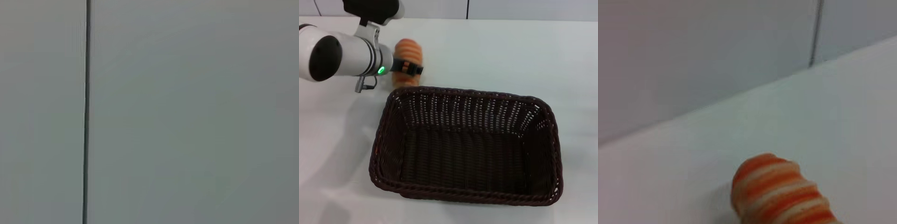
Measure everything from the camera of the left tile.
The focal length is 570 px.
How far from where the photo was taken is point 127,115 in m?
0.454

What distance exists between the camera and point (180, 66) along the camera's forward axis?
46.3 centimetres

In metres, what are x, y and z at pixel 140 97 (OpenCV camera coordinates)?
(-0.007, -0.012, 0.457)

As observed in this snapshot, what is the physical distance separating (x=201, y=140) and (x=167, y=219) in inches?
2.70

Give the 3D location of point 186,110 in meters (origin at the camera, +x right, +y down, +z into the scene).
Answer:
(0.030, -0.001, 0.460)

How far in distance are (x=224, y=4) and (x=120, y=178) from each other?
16.4cm

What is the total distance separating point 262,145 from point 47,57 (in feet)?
0.602

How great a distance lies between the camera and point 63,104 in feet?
1.462

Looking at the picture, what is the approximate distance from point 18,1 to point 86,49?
6.1 centimetres

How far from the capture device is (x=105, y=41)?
45.7 cm

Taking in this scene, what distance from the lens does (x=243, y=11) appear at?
1.571 ft

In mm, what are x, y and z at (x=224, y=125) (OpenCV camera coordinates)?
(60, 11, 462)

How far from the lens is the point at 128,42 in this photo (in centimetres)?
45.9

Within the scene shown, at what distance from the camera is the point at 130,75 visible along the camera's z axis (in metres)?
0.457

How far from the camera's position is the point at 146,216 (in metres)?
0.446

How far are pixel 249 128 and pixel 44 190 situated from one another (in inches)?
6.66

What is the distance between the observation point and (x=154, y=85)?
459 millimetres
